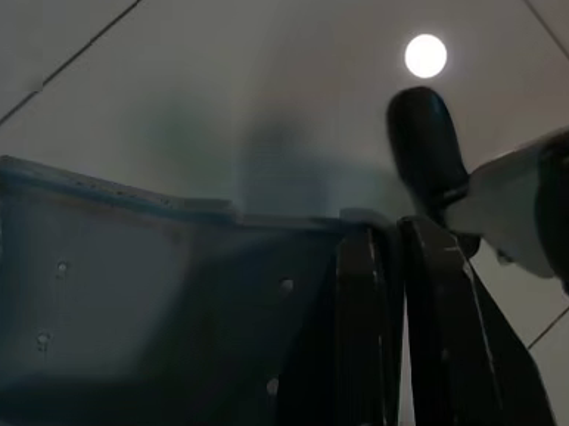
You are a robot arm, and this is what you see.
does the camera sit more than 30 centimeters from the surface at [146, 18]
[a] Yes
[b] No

[a]

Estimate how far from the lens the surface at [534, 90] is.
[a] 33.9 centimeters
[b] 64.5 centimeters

[b]

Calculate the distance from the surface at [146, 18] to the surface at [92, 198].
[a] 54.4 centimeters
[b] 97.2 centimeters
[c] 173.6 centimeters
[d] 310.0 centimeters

[a]

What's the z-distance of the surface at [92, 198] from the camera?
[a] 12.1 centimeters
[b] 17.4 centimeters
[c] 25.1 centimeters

[a]

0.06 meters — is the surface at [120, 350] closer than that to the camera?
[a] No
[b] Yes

[a]

